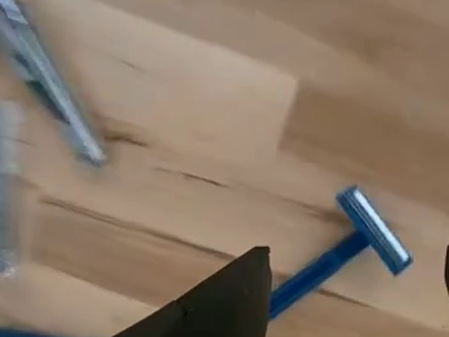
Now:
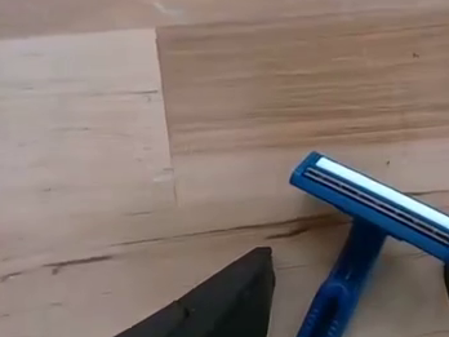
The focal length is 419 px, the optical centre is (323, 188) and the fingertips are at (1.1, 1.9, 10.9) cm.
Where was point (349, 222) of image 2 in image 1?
[353, 229]
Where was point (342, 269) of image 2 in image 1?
[339, 249]
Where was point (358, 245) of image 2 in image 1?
[352, 242]
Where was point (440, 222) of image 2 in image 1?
[400, 254]
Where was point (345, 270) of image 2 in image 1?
[340, 250]
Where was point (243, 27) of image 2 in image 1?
[350, 100]
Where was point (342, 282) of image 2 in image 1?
[337, 255]
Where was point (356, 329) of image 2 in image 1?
[334, 281]
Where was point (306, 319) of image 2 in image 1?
[310, 265]
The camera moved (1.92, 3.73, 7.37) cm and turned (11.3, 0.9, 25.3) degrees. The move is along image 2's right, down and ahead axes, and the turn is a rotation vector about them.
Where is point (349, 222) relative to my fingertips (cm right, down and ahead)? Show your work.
Match in image 1: (353, 229)
Lens distortion: small
With the camera's turn undone = (353, 229) rotated by (-11.3, -0.9, -25.3) degrees = (381, 296)
Shift in y = 296 - 222 = 74 px
Pixels from centre = 296 - 188 = 108 px
Depth = (focal length * move down - pixels from centre * move ahead) / shift = (419 * 3.73 - 108 * 7.37) / 74 = (1562.87 - 795.96) / 74 = 766.91 / 74 = 10.4 cm
Right of the camera = (x - centre x) * depth / focal length = (349 - 323) * 10.4 / 419 = 0.6 cm
Down from the camera = (y - centre y) * depth / focal length = (222 - 188) * 10.4 / 419 = 0.8 cm
Offset = (right, down, depth) - fingertips = (0.6, 0.8, 10.4) - (1.1, 1.9, 10.9) = (-0.5, -1.1, -0.5) cm
Between the fingers? maybe
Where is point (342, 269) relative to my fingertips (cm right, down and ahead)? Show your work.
Match in image 1: (339, 249)
Lens distortion: small
With the camera's turn undone = (339, 249) rotated by (-11.3, -0.9, -25.3) degrees = (377, 322)
Shift in y = 322 - 269 = 53 px
Pixels from centre = 322 - 188 = 134 px
Depth = (focal length * move down - pixels from centre * move ahead) / shift = (419 * 3.73 - 134 * 7.37) / 53 = (1562.87 - 987.58) / 53 = 575.29 / 53 = 10.9 cm
Right of the camera = (x - centre x) * depth / focal length = (342 - 323) * 10.9 / 419 = 0.5 cm
Down from the camera = (y - centre y) * depth / focal length = (269 - 188) * 10.9 / 419 = 2.1 cm
Offset = (right, down, depth) - fingertips = (0.5, 2.1, 10.9) - (1.1, 1.9, 10.9) = (-0.6, 0.2, 0.0) cm
Between the fingers? yes
